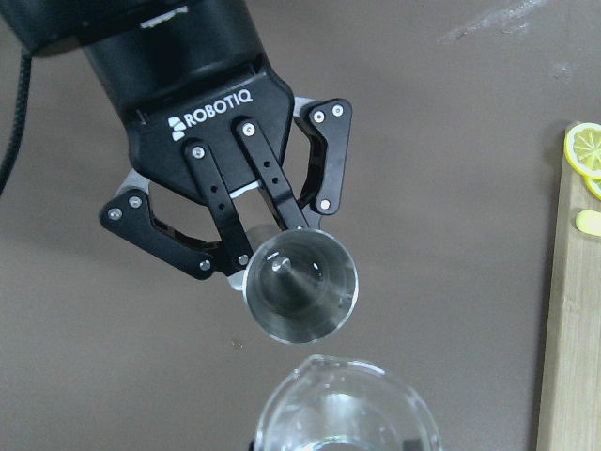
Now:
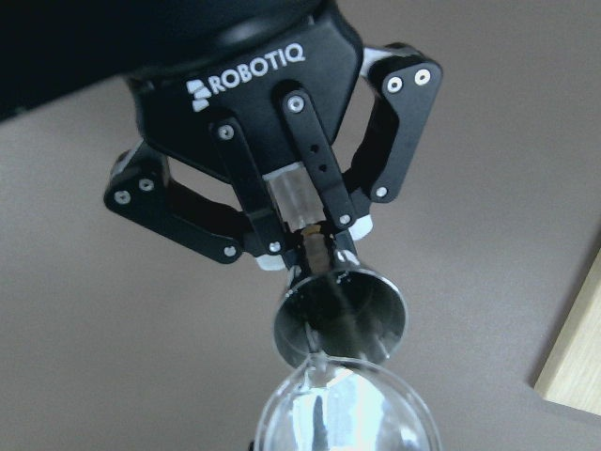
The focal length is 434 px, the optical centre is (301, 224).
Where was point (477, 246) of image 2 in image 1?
[439, 313]
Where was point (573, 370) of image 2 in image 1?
[566, 430]
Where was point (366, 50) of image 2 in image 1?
[296, 97]
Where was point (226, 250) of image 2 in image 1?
[202, 264]
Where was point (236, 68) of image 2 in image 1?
[203, 107]
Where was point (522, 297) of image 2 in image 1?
[494, 360]
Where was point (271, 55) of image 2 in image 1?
[228, 98]
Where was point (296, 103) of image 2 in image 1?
[249, 128]
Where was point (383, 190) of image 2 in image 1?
[326, 202]
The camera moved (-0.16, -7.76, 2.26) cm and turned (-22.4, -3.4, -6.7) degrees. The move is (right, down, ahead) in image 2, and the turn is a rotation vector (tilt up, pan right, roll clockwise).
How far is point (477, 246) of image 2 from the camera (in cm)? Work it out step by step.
Same point in image 1: (439, 313)
Lens distortion: small
With the camera's turn undone = (439, 313) rotated by (22.4, 3.4, 6.7) degrees = (465, 159)
Shift in y = 159 - 246 = -87 px
Pixels from centre = 159 - 224 = -65 px
Depth = (focal length × move down - pixels from centre × move ahead) / shift = (434 × (-7.76) - (-65) × 2.26) / (-87) = (-3367.84 - (-146.9)) / (-87) = -3220.94 / (-87) = 37.0 cm
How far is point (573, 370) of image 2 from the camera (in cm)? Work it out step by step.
Same point in image 1: (566, 430)
Lens distortion: small
With the camera's turn undone = (566, 430) rotated by (22.4, 3.4, 6.7) degrees = (556, 278)
Shift in y = 278 - 370 = -92 px
Pixels from centre = 278 - 224 = 54 px
Depth = (focal length × move down - pixels from centre × move ahead) / shift = (434 × (-7.76) - 54 × 2.26) / (-92) = (-3367.84 - 122.04) / (-92) = -3489.88 / (-92) = 37.9 cm
